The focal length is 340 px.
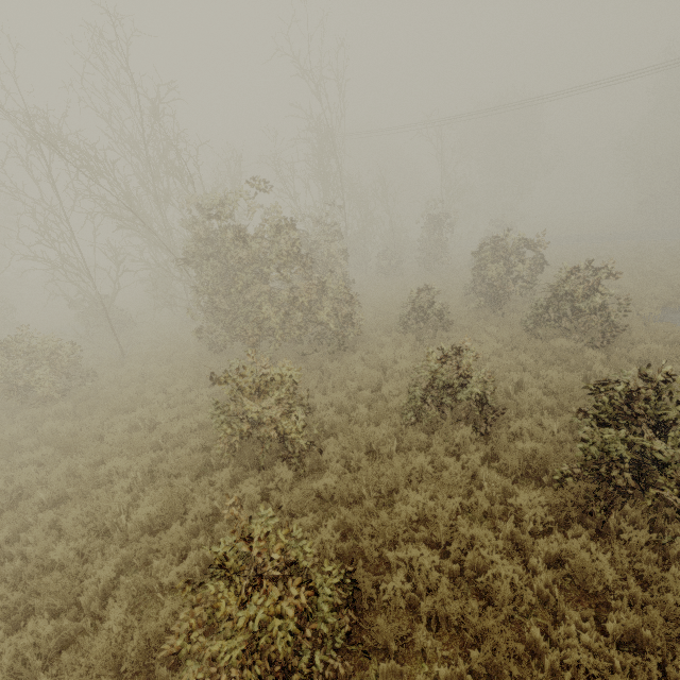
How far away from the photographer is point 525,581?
4875 millimetres

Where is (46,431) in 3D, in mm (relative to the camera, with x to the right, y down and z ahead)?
(-8398, 2627, 9719)

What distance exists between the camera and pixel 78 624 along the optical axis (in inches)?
197

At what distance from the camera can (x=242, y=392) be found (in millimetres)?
7391

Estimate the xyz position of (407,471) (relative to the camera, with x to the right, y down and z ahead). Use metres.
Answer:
(1.33, 2.59, 6.71)

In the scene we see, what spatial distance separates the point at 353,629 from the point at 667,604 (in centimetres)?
400

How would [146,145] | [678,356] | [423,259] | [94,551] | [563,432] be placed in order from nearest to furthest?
[94,551]
[563,432]
[678,356]
[146,145]
[423,259]

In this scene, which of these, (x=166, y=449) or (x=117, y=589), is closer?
(x=117, y=589)

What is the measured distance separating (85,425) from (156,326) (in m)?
10.4

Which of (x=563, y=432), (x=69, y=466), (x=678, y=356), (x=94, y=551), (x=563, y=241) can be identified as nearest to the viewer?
(x=94, y=551)

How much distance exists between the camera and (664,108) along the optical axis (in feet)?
113

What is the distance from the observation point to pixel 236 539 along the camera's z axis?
384cm

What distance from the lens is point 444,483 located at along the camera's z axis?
6.89 metres

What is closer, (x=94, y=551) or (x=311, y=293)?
(x=94, y=551)

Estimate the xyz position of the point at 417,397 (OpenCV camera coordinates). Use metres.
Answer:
(1.79, 1.35, 7.90)

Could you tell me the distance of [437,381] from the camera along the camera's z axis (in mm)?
7430

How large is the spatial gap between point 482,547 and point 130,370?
14618 mm

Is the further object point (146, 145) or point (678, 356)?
point (146, 145)

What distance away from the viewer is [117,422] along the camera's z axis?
1002 cm

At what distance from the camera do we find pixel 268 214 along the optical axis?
1605 centimetres

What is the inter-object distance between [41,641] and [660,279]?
23619 mm
